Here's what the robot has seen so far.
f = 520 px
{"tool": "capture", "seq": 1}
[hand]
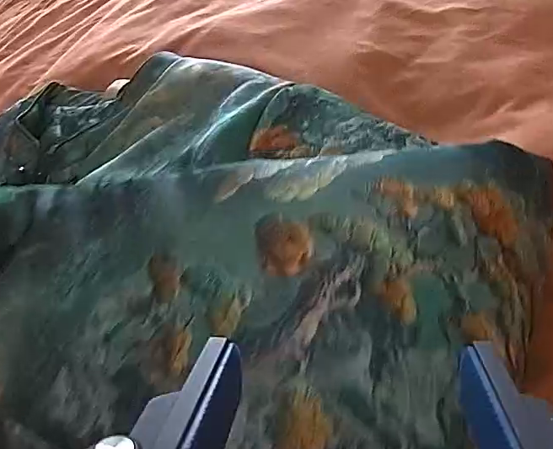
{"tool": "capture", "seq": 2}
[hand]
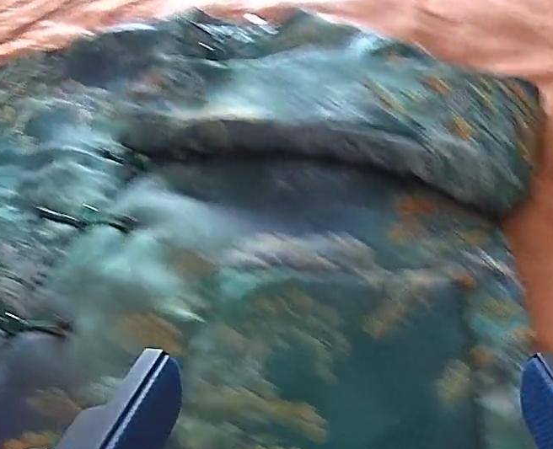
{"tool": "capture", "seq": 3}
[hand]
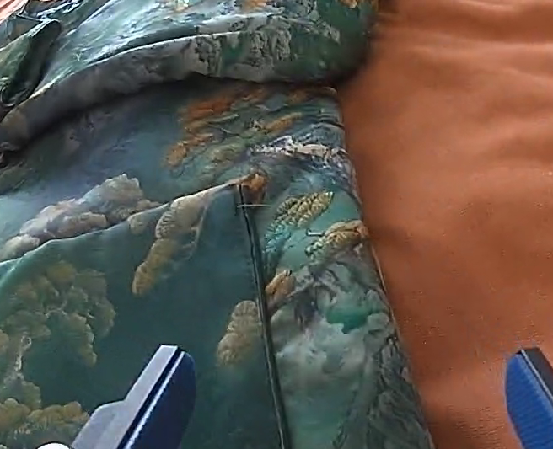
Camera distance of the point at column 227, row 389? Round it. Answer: It's 0.15 m away.
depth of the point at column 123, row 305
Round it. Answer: Maybe 0.18 m.
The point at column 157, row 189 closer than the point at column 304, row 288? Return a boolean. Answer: False
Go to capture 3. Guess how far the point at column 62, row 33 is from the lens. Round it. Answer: 0.42 m or so.
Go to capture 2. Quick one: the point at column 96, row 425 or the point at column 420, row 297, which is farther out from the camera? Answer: It's the point at column 420, row 297.
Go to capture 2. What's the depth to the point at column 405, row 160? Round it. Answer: It's roughly 0.34 m from the lens.
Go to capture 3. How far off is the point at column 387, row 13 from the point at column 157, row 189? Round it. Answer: Roughly 0.18 m.
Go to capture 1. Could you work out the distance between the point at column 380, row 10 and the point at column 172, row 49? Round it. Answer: Around 0.19 m.
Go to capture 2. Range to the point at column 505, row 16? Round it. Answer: Its depth is about 0.65 m.
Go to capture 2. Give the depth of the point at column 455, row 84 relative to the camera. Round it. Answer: Its depth is about 0.42 m.
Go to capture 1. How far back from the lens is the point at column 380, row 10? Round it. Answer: 0.40 m from the camera.
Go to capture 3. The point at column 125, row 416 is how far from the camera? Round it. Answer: The depth is 0.09 m.
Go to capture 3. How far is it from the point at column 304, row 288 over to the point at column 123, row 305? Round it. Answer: ~0.07 m
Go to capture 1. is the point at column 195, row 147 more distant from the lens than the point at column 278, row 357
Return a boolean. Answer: True
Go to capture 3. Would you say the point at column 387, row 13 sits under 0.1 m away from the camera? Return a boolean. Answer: False
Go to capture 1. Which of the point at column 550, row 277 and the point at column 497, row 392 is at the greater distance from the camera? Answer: It would be the point at column 550, row 277.
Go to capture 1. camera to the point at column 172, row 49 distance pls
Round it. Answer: Depth: 0.45 m.
